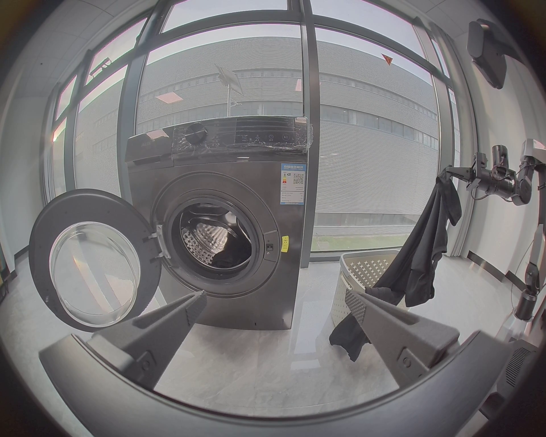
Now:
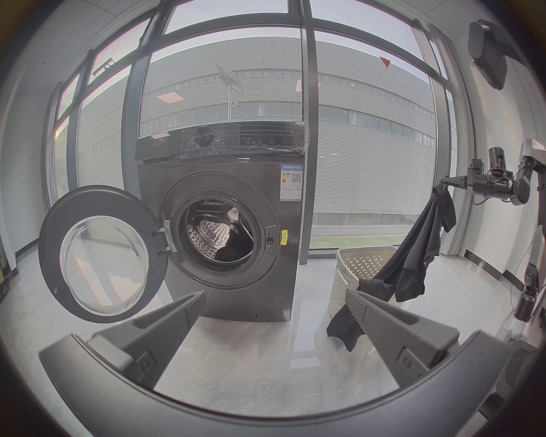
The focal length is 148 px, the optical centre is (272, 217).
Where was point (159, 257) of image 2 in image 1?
[152, 265]
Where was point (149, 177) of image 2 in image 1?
[140, 179]
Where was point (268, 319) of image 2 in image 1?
[268, 328]
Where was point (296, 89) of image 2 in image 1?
[296, 89]
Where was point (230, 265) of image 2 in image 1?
[228, 272]
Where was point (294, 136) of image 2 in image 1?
[295, 132]
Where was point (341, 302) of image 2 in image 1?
[344, 309]
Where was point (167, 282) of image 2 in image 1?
[161, 288]
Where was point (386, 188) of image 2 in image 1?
[388, 188]
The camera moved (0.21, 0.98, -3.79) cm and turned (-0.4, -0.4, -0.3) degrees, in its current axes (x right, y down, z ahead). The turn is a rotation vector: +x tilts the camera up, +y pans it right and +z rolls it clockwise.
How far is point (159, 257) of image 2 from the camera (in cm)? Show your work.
Same point in image 1: (152, 265)
Lens distortion: too large to triangulate
Depth by eye ≈ 44.4 cm
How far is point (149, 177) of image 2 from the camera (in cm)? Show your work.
Same point in image 1: (140, 179)
Lens distortion: too large to triangulate
Depth by eye ≈ 41.8 cm
